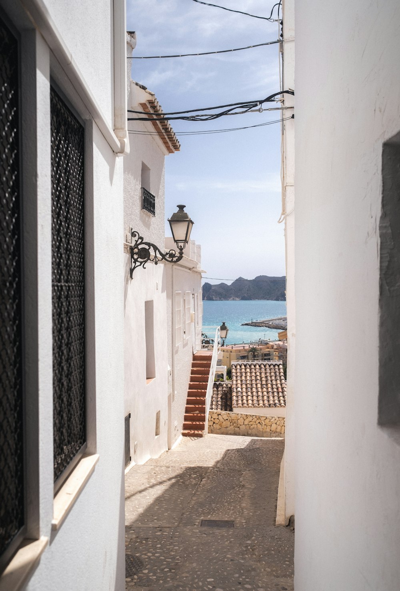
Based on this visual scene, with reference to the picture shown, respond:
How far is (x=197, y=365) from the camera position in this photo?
16.6 metres

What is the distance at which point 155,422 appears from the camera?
1061cm

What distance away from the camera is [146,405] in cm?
966

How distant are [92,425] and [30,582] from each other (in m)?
1.25

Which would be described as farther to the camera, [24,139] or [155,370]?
[155,370]

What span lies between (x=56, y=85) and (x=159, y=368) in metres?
9.21

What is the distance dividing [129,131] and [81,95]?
6.76 metres

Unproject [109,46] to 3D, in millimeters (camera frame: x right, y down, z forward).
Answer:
(-688, -1892, 3621)

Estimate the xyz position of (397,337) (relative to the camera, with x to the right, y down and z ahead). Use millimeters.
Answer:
(753, 158, 1815)

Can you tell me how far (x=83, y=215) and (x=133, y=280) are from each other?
5757 millimetres

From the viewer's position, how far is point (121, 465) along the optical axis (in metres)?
3.98

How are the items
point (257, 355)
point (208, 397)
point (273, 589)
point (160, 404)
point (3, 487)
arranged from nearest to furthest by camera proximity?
1. point (3, 487)
2. point (273, 589)
3. point (160, 404)
4. point (208, 397)
5. point (257, 355)

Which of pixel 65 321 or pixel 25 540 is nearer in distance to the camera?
pixel 25 540

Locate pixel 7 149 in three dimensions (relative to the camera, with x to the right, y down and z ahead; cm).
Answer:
(-67, -51, 166)

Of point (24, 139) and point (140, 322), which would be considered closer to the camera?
point (24, 139)

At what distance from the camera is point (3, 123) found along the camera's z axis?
1.63 metres

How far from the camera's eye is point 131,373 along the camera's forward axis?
27.4ft

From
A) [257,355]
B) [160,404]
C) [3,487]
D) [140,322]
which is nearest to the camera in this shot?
[3,487]

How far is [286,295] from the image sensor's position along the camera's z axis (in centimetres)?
738

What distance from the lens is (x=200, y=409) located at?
15117mm

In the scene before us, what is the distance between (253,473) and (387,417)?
7.83 m

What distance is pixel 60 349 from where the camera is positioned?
240 cm

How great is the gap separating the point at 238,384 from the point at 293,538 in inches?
496
